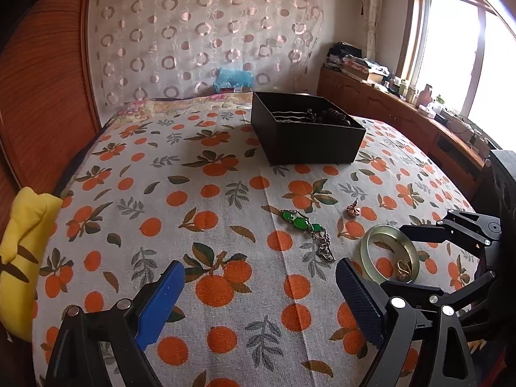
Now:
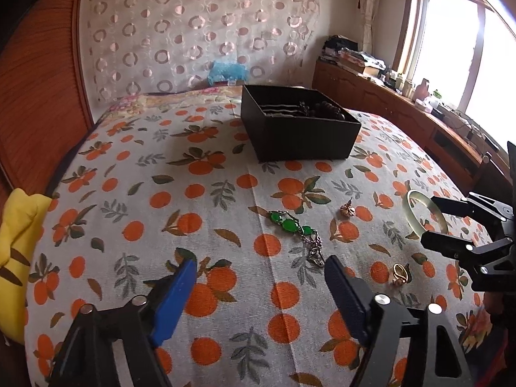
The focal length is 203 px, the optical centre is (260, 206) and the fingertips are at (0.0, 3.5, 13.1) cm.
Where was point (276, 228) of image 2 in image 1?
[288, 226]
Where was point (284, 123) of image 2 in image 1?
[294, 129]
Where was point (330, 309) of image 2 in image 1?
[339, 300]
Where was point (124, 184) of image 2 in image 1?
[140, 184]
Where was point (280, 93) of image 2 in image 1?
[288, 100]
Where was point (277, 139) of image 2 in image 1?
[287, 143]
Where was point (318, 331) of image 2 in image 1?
[328, 320]
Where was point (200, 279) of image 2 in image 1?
[217, 271]
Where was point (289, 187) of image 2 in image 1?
[299, 189]
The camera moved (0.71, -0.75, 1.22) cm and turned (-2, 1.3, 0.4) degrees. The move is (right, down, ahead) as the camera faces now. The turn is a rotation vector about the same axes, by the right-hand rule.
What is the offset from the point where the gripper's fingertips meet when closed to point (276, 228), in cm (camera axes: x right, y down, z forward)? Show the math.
In image 1: (288, 226)
Lens distortion: small
Corrected for the turn = (288, 226) rotated by (2, -1.3, -0.4) degrees = (283, 219)
Disparity in y = 219 - 228 = -9 px, too small to triangulate
Depth by eye ≈ 16.8 cm
Right of the camera = (x - centre x) × depth / focal length = (276 - 260) × 16.8 / 203 = 1.3 cm
Down from the camera = (y - centre y) × depth / focal length = (228 - 206) × 16.8 / 203 = 1.8 cm
Offset = (right, down, depth) - fingertips = (1.3, 1.8, 16.8) - (0.0, 3.5, 13.1) = (1.3, -1.7, 3.7) cm
Would closing now pinch that exact spot? no
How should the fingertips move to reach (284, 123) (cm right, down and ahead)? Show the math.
In image 1: (294, 129)
Lens distortion: small
Corrected for the turn = (294, 129) rotated by (2, -1.3, -0.4) degrees = (289, 121)
Disparity in x = 289 - 284 = 5 px, too small to triangulate
Depth by eye ≈ 19.3 cm
Right of the camera ≈ 2.4 cm
Down from the camera ≈ -8.4 cm
Offset = (right, down, depth) - fingertips = (2.4, -8.4, 19.3) - (0.0, 3.5, 13.1) = (2.4, -11.9, 6.2) cm
Would closing now pinch that exact spot? no
